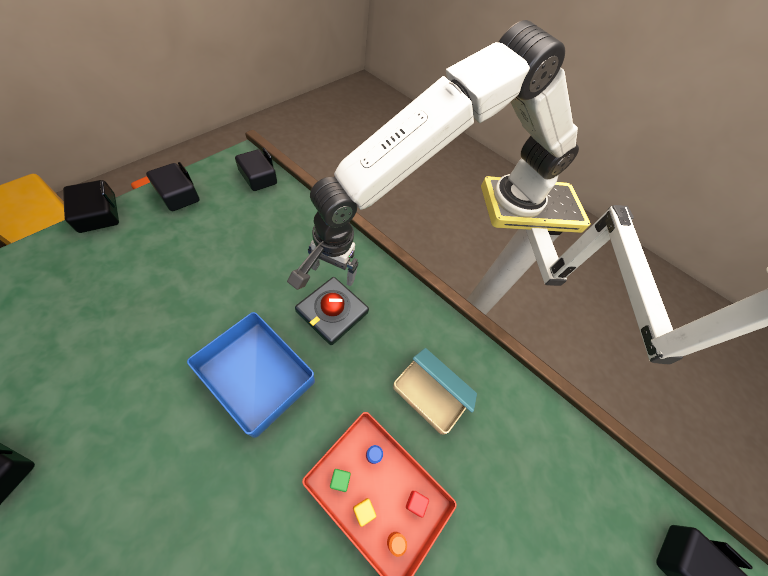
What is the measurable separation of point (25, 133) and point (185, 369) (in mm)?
1925

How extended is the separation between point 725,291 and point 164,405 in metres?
3.120

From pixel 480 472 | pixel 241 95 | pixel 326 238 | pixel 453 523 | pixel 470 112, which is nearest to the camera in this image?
pixel 470 112

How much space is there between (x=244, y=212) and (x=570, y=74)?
2.224m

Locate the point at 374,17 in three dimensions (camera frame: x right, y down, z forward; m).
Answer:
(-0.079, -2.244, 2.682)

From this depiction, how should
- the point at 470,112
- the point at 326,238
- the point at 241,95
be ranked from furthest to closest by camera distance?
the point at 241,95 > the point at 326,238 > the point at 470,112

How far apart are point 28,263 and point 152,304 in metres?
0.312

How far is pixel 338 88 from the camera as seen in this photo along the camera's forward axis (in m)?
2.836

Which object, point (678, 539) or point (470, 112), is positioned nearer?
point (470, 112)

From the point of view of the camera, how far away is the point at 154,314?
736 mm

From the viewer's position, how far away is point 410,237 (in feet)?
6.811

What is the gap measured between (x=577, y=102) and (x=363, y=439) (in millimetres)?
2447

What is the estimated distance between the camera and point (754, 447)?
167.0 centimetres

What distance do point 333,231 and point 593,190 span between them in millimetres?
2505

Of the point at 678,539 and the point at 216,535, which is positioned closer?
the point at 216,535

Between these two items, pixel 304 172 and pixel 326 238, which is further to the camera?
pixel 304 172

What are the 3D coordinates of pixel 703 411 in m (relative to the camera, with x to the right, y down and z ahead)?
(1.714, 0.663, 1.735)

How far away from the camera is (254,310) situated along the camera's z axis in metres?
0.774

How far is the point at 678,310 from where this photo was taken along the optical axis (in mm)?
2072

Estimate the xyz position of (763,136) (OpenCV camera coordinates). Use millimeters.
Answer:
(1933, -772, 1647)

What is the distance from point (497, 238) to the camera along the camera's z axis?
217.7cm

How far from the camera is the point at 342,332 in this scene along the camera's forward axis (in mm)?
747

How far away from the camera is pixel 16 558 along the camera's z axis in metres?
0.509
